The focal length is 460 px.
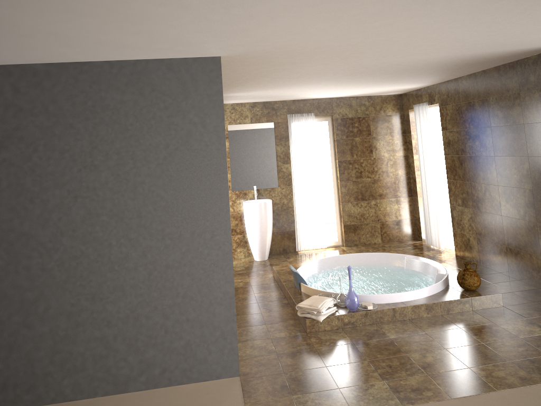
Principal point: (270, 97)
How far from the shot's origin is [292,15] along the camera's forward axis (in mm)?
2747

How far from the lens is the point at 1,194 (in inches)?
134

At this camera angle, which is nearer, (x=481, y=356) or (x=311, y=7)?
(x=311, y=7)

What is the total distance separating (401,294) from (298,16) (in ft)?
10.5

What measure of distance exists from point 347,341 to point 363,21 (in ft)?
9.18

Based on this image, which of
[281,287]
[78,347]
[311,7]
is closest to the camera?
[311,7]

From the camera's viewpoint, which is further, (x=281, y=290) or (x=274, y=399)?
(x=281, y=290)

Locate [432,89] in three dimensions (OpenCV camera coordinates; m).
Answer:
(2.48, -0.14, 6.99)

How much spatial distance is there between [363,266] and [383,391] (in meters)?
2.92

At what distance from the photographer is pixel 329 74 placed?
5.21 m

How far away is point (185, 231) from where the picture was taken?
3568mm

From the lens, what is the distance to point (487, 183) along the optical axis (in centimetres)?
576

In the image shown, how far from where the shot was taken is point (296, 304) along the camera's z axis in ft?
15.2

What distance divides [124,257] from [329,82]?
3.32 metres

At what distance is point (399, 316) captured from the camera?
436 centimetres

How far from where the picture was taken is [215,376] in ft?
11.4

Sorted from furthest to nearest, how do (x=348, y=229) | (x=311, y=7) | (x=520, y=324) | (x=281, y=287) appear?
(x=348, y=229), (x=281, y=287), (x=520, y=324), (x=311, y=7)

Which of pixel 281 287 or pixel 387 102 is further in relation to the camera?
pixel 387 102

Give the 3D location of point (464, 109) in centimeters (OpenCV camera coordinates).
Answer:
(262, 16, 617)

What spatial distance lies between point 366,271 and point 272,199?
7.09 feet

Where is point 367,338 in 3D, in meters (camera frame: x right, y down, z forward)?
(0.85, 2.11, 4.01)

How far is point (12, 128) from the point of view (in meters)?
3.47

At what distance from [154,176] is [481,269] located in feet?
14.8
